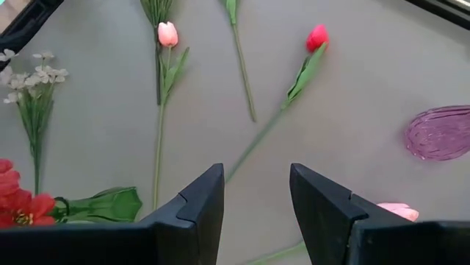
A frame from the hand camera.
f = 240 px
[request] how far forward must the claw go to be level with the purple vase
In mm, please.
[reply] 168mm ahead.
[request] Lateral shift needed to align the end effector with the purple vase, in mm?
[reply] Approximately 228mm to the right.
